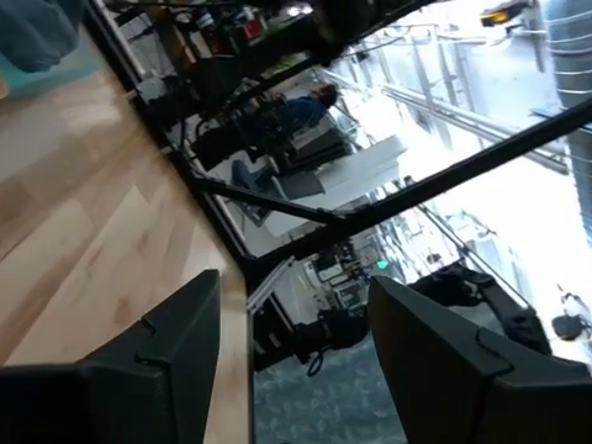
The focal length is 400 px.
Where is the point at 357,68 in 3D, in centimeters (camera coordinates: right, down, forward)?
(76.4, -194.2, 511.1)

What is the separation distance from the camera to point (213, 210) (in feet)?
2.46

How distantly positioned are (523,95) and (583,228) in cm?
129.7

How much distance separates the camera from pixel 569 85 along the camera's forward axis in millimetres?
2494

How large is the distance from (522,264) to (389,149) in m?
1.85

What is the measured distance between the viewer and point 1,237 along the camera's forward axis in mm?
257

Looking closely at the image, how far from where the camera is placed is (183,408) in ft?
0.22

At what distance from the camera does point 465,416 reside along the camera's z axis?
0.07 meters

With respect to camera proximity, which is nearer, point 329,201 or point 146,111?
point 146,111

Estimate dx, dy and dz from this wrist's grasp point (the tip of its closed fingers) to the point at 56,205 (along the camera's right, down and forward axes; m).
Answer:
(-0.207, -0.034, 0.216)

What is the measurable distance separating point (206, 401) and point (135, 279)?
0.34m

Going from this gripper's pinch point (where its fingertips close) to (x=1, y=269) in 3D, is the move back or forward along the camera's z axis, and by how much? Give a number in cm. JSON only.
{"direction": "forward", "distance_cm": 13.6}

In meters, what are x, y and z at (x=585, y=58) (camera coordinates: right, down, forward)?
(1.649, -0.934, 2.365)

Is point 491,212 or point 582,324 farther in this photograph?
point 491,212

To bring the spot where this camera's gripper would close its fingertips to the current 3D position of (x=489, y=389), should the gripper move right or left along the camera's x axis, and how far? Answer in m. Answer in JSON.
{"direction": "right", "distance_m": 0.025}

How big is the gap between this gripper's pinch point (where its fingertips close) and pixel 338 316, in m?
0.91

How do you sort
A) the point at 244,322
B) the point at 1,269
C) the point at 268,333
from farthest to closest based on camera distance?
1. the point at 268,333
2. the point at 244,322
3. the point at 1,269

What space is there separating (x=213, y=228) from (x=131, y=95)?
26.4 centimetres

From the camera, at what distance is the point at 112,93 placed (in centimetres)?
55.4

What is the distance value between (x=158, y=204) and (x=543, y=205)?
12.757ft

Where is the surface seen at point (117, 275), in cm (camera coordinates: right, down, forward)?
(-16.8, 5.0, 36.6)

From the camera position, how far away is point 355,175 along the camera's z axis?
4.70 meters

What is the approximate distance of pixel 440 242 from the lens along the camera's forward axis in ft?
16.09

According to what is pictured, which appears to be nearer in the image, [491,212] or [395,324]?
[395,324]

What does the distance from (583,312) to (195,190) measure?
159.40 inches

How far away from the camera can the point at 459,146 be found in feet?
15.36

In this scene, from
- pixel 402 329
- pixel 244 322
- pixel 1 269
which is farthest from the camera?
pixel 244 322
